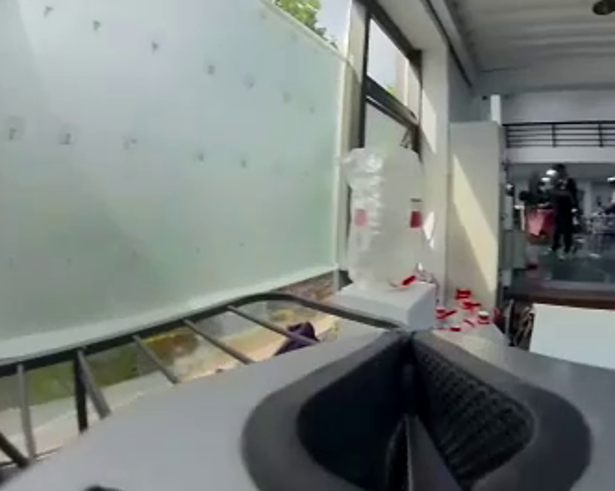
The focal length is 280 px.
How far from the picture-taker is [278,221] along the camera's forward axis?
1267mm

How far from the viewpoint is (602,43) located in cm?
126.3

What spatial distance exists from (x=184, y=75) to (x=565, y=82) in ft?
11.769

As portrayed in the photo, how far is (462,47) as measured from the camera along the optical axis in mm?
1949

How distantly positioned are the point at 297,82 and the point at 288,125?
0.720ft

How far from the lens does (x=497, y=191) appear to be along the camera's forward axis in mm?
1728

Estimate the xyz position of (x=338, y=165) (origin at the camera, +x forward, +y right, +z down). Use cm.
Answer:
(152.0, 15.6, -44.1)

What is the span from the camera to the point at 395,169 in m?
0.870

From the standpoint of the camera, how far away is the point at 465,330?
4.398 ft

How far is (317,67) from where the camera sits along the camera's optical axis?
1282 mm

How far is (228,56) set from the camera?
3.096ft

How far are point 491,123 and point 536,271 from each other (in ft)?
7.398

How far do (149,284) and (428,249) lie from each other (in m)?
1.962

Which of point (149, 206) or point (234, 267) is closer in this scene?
point (149, 206)

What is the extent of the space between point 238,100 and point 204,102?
5.57 inches

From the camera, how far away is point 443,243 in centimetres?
207.5

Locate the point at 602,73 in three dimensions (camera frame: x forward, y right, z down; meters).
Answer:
(1.522, 3.086, -1.857)

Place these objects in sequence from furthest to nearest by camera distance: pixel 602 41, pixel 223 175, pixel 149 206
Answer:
pixel 602 41
pixel 223 175
pixel 149 206

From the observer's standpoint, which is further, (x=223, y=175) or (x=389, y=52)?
(x=389, y=52)

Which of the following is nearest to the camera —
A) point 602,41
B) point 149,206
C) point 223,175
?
point 149,206

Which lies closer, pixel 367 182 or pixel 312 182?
pixel 367 182

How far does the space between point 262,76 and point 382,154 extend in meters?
0.629

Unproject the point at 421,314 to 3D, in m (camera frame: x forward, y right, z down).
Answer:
(0.905, 0.377, 0.248)
